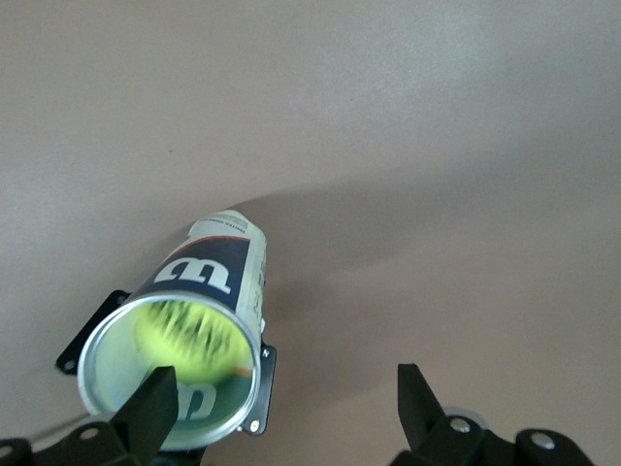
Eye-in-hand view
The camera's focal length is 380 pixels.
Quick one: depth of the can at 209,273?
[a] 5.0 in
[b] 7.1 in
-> b
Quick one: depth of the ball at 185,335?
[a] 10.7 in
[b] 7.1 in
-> b
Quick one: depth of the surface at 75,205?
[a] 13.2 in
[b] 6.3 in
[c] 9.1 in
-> a
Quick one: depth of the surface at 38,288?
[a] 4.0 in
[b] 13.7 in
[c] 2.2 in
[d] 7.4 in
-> b
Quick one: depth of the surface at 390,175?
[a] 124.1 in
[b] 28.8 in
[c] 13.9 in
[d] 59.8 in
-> c
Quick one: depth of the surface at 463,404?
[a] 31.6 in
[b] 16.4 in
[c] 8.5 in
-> b
